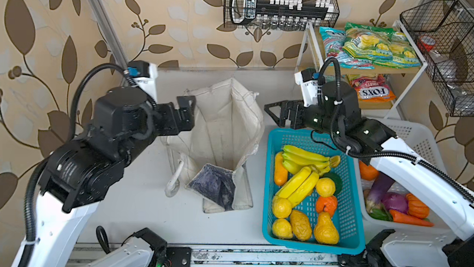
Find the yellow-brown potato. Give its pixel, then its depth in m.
(300, 220), 0.779 m
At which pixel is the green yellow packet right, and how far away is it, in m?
(404, 54), 0.762 m
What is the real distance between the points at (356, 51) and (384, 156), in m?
0.344
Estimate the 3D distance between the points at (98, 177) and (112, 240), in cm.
57.8
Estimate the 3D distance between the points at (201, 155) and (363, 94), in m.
0.572
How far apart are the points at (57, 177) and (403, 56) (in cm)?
82.8
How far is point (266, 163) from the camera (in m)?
0.850
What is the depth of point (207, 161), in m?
0.904
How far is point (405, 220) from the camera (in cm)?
75.2
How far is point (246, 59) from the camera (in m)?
1.235
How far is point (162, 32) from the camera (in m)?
1.120
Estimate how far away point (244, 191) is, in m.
0.880
